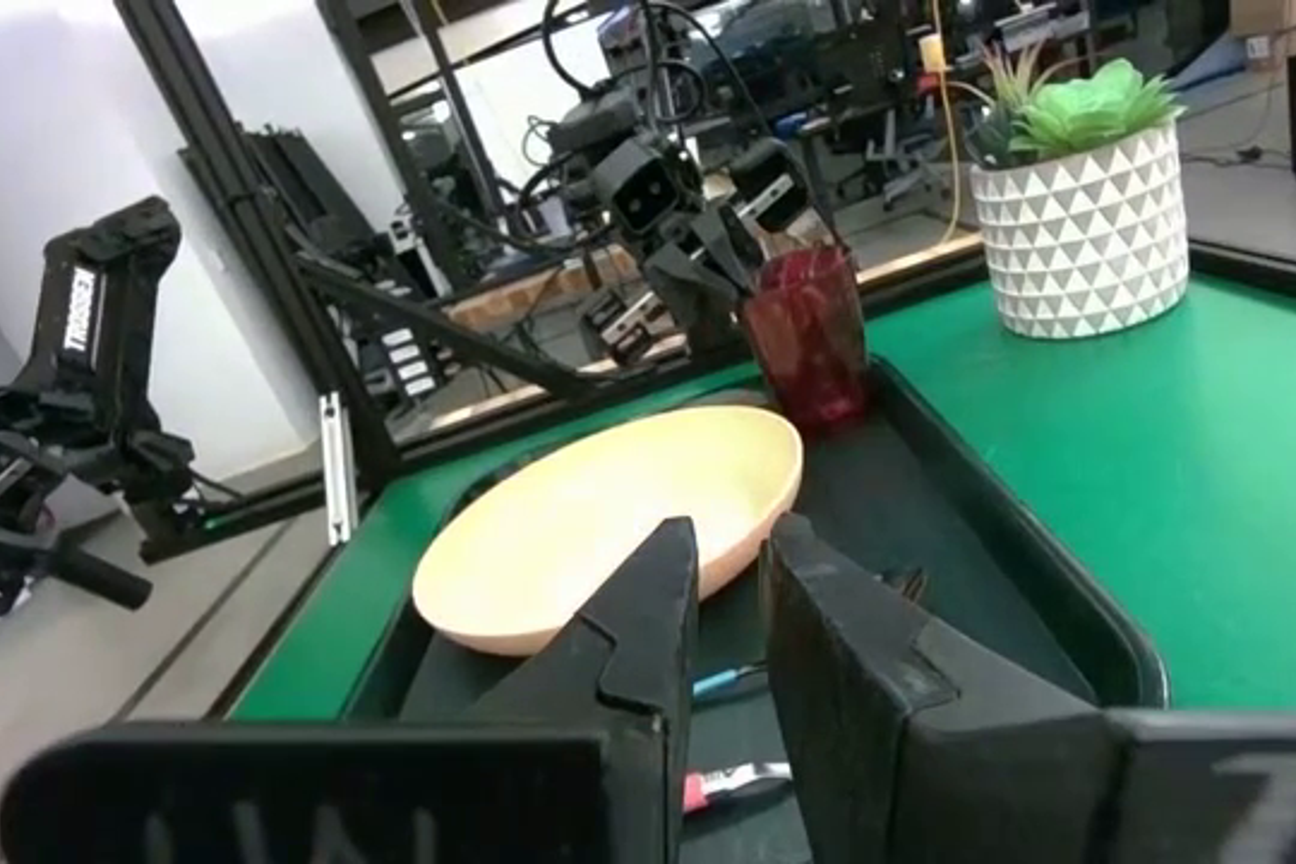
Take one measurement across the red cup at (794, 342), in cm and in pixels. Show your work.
Real span ~ 7.9 cm
Edge pixels: (754, 350), (863, 331)
Span in the image = sqrt((863 - 754)**2 + (350 - 331)**2) = 111 px
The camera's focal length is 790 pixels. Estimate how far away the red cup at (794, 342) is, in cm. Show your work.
Depth = focal length * real span / span in the image = 790 * 7.9 / 111 = 56.2 cm
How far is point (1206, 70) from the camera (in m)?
4.58
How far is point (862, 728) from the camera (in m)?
0.07
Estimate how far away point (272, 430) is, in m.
4.36
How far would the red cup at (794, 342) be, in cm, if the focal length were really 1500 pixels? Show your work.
Depth = focal length * real span / span in the image = 1500 * 7.9 / 111 = 106.8 cm
